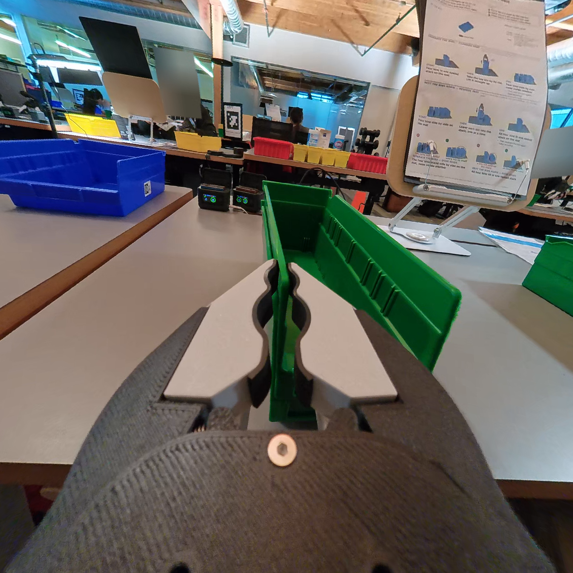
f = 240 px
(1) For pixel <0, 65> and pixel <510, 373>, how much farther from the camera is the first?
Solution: about 4.439 metres
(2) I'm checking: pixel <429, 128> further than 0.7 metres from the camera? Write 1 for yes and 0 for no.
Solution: 0
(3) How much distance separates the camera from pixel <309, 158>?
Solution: about 1.750 metres
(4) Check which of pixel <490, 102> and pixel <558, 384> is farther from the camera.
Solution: pixel <490, 102>
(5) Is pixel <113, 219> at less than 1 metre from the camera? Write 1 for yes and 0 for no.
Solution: 1
